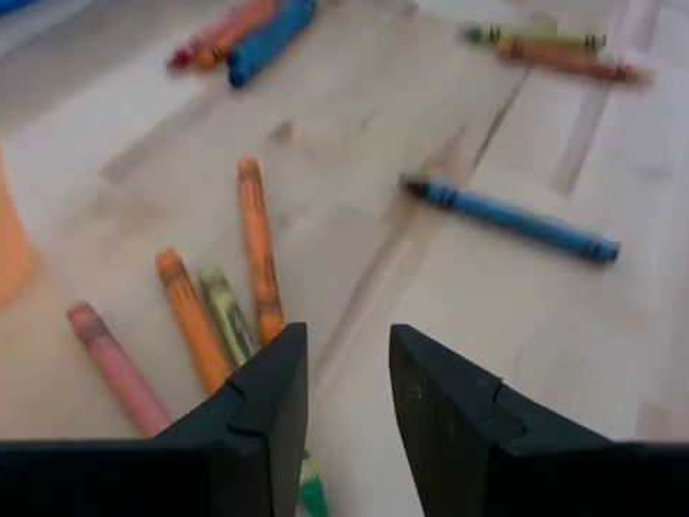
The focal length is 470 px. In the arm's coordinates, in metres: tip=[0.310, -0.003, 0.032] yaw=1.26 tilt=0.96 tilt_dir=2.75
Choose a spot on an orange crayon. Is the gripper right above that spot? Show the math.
Orange crayon: at (270, 320)
Going straight down, the gripper lands at: (324, 404)
Gap right in the picture ≈ -0.018 m
Gap up in the picture ≈ 0.025 m
Picture right, in the arm's axes = (cos(yaw), sin(yaw)) = (cos(1.26), sin(1.26)) = (0.306, 0.952)
Picture up, in the arm's axes = (-sin(yaw), cos(yaw)) = (-0.952, 0.306)
Move = gap right × picture right + gap up × picture up = -0.018 × (0.306, 0.952) + 0.025 × (-0.952, 0.306) = (-0.029, -0.009) m
New position = tip + move = (0.310, -0.003) + (-0.029, -0.009) = (0.281, -0.012) m
Length of the move = √((-0.029)² + (-0.009)²) = 0.030 m
Lined up (within 0.02 m)? 0.030 ≥ 0.02, so no
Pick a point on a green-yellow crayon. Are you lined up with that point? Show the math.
Green-yellow crayon: at (220, 296)
Going straight down, the gripper lands at: (324, 404)
Gap right in the picture ≈ -0.035 m
Gap up in the picture ≈ 0.033 m
Picture right, in the arm's axes = (cos(yaw), sin(yaw)) = (cos(1.26), sin(1.26)) = (0.306, 0.952)
Picture up, in the arm's axes = (-sin(yaw), cos(yaw)) = (-0.952, 0.306)
Move = gap right × picture right + gap up × picture up = -0.035 × (0.306, 0.952) + 0.033 × (-0.952, 0.306) = (-0.042, -0.023) m
New position = tip + move = (0.310, -0.003) + (-0.042, -0.023) = (0.268, -0.026) m
Length of the move = √((-0.042)² + (-0.023)²) = 0.048 m
Lined up (within 0.02 m)? 0.048 ≥ 0.02, so no
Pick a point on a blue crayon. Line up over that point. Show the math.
Blue crayon: at (583, 243)
Going straight down, the gripper lands at: (324, 404)
Gap right in the picture ≈ 0.105 m
Gap up in the picture ≈ 0.066 m
Picture right, in the arm's axes = (cos(yaw), sin(yaw)) = (cos(1.26), sin(1.26)) = (0.306, 0.952)
Picture up, in the arm's axes = (-sin(yaw), cos(yaw)) = (-0.952, 0.306)
Move = gap right × picture right + gap up × picture up = 0.105 × (0.306, 0.952) + 0.066 × (-0.952, 0.306) = (-0.031, 0.120) m
New position = tip + move = (0.310, -0.003) + (-0.031, 0.120) = (0.279, 0.117) m
Length of the move = √((-0.031)² + 0.120²) = 0.124 m
Lined up before moving (within 0.02 m)? 0.124 ≥ 0.02, so no
